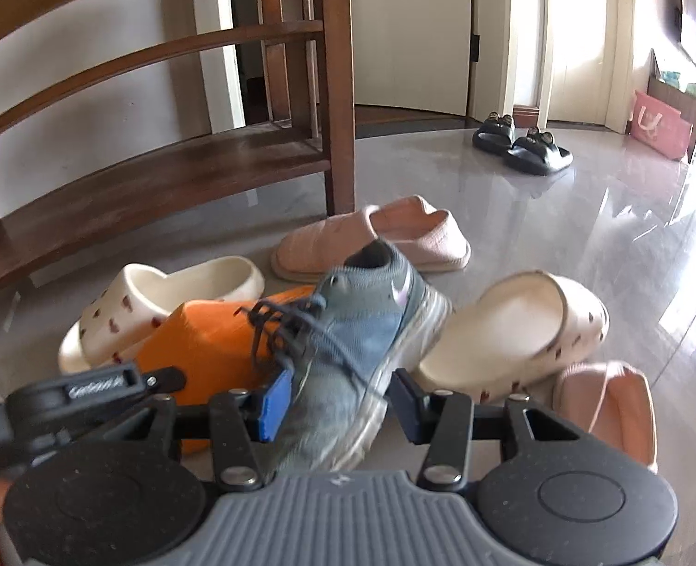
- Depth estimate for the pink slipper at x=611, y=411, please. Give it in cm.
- The camera is 22.8 cm from the pink slipper at x=611, y=411.
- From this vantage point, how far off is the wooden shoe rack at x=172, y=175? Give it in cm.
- 43.4 cm.
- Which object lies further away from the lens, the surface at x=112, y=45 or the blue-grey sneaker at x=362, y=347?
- I'd go with the surface at x=112, y=45.
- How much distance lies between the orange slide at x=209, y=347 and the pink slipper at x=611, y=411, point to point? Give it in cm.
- It's about 34.7 cm.
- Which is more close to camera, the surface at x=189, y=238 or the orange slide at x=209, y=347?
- The orange slide at x=209, y=347 is closer to the camera.
